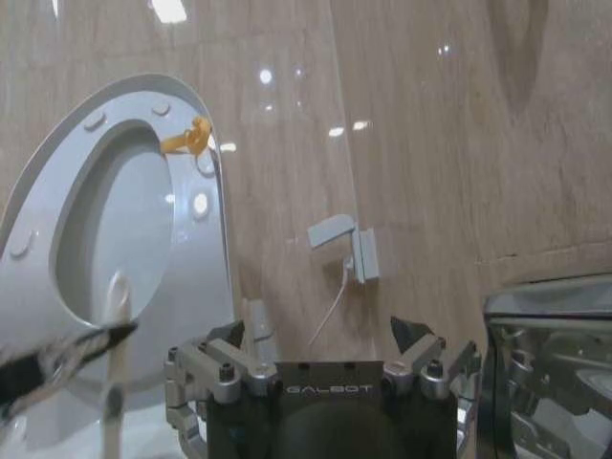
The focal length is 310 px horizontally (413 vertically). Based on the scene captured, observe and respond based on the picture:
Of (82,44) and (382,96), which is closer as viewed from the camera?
(382,96)

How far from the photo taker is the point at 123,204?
23.48 inches

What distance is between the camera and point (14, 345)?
0.468m

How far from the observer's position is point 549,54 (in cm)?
20.8

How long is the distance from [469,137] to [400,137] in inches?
7.48

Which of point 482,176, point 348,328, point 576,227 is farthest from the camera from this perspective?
point 348,328

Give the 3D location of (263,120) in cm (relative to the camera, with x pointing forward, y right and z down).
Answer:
(91.5, -13.6, -24.6)

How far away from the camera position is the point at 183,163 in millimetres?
550

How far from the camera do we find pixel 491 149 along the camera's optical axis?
27.7 cm

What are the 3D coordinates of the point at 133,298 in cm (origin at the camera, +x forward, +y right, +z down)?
(54.2, -30.9, 8.7)

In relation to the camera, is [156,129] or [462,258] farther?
[156,129]

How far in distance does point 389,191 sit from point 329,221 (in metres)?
0.203

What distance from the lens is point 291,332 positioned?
0.852m

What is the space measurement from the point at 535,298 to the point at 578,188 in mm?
122

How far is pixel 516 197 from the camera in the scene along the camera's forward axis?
0.252m

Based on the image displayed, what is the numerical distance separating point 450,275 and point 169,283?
40.1 cm

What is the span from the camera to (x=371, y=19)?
58.3 centimetres

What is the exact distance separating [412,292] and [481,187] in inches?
8.96

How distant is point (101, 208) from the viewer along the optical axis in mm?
592

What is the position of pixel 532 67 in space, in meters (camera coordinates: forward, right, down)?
(0.223, 0.161, -0.089)

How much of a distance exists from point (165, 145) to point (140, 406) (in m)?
0.334

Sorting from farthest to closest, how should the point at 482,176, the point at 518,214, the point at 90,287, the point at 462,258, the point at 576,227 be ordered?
the point at 90,287
the point at 462,258
the point at 482,176
the point at 518,214
the point at 576,227

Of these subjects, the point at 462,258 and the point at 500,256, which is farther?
the point at 462,258
